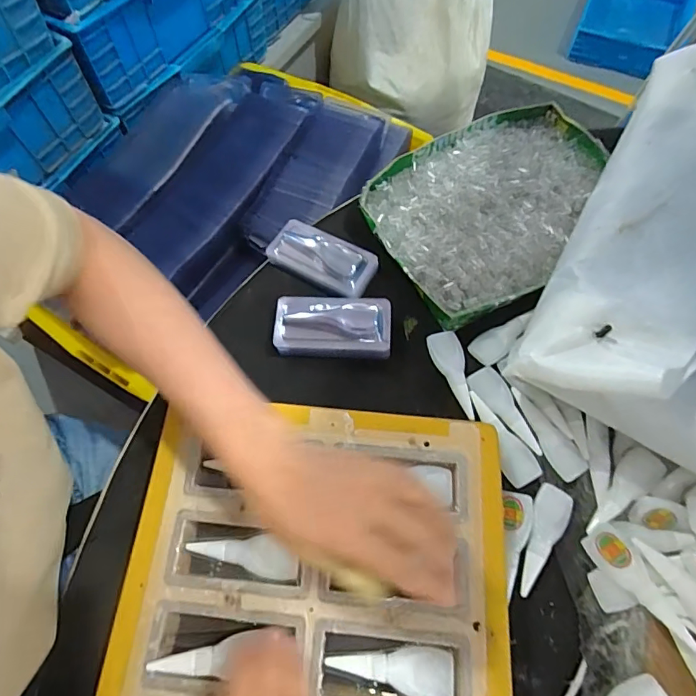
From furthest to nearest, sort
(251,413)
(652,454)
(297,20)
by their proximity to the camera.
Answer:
(297,20), (652,454), (251,413)

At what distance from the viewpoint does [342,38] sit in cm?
103.9

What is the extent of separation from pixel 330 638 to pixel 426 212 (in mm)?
399

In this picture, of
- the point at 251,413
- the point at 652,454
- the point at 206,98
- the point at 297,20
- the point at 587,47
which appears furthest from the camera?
the point at 587,47

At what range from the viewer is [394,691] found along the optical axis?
13.12 inches

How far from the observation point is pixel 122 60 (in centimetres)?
66.5

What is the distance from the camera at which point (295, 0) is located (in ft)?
3.297

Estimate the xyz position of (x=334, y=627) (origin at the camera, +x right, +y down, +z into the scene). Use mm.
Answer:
(-10, 198, 345)

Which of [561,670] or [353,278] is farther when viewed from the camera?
[353,278]

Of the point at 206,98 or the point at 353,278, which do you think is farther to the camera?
the point at 206,98

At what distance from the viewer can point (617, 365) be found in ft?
1.137

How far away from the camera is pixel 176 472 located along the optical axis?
0.385 m

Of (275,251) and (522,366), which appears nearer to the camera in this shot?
(522,366)

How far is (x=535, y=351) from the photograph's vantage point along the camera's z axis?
1.282ft

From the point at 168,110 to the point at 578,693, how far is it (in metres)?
0.879

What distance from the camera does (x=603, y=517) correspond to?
1.295 ft

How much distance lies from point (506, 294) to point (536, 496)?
18.4 centimetres

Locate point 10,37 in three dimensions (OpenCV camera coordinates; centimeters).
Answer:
(-39.7, -36.5, 52.6)

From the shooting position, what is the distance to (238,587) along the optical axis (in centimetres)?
35.3

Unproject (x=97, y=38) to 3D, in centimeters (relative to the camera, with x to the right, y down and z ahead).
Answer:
(-34.3, -42.4, 61.6)

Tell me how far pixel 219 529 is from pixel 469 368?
0.857 ft

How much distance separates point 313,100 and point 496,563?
68.4 centimetres

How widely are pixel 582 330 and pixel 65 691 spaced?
1.616 ft
